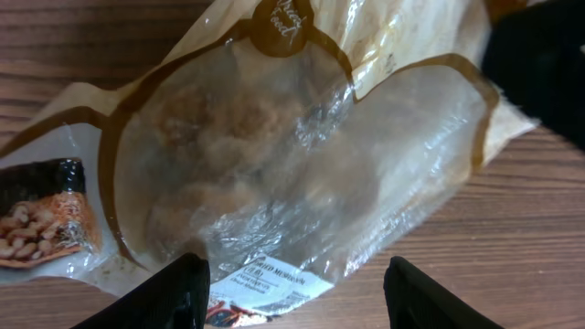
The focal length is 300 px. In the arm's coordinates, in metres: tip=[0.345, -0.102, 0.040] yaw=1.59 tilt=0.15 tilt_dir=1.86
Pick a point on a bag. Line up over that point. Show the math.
Bag: at (315, 118)
Going straight down, the gripper lands at: (278, 196)
Offset right in the picture ≈ 0.013 m
Offset up in the picture ≈ 0.041 m
Picture right, in the arm's axes = (cos(yaw), sin(yaw)) = (cos(1.59), sin(1.59)) = (-0.019, 1.000)
Picture up, in the arm's axes = (-sin(yaw), cos(yaw)) = (-1.000, -0.019)
Move = offset right × picture right + offset up × picture up = 0.013 × (-0.019, 1.000) + 0.041 × (-1.000, -0.019) = (-0.041, 0.012) m
Goal = tip + move = (0.345, -0.102) + (-0.041, 0.012) = (0.304, -0.090) m
Distance to move = √((-0.041)² + 0.012²) = 0.043 m
Already lined up (within 0.02 m)? 0.043 ≥ 0.02, so no
